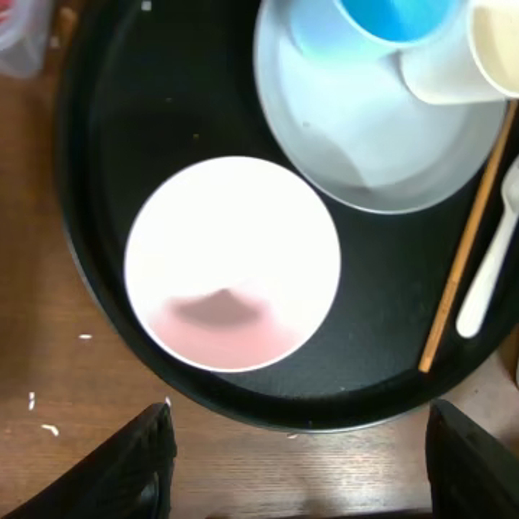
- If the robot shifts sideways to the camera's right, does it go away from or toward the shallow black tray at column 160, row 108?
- away from
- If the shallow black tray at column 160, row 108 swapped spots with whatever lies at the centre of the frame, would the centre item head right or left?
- left
